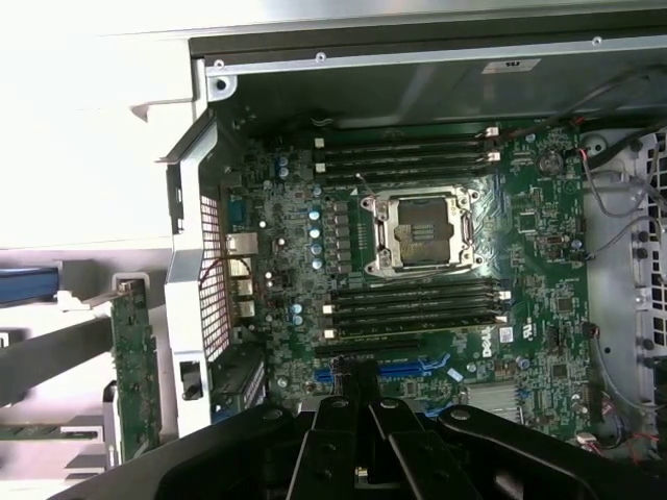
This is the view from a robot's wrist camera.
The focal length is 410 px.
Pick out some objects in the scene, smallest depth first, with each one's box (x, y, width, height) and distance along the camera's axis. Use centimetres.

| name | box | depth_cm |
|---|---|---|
| blue plastic part | [212, 408, 25, 16] | 23.4 |
| blue plastic part | [0, 268, 59, 36] | 28.1 |
| green circuit board | [112, 280, 50, 181] | 31.0 |
| blue plastic part | [228, 200, 18, 25] | 34.2 |
| black RAM slot | [323, 134, 162, 22] | 34.6 |
| black RAM slot | [332, 296, 167, 27] | 34.8 |
| black RAM slot | [325, 151, 161, 21] | 34.8 |
| black RAM slot | [318, 159, 168, 18] | 34.8 |
| black RAM slot | [321, 166, 168, 20] | 34.9 |
| black RAM slot | [337, 312, 159, 26] | 34.9 |
| black RAM slot | [330, 278, 169, 23] | 35.1 |
| black RAM slot | [314, 339, 107, 19] | 35.2 |
| blue plastic part | [314, 354, 136, 29] | 35.2 |
| green circuit board | [227, 121, 366, 319] | 35.5 |

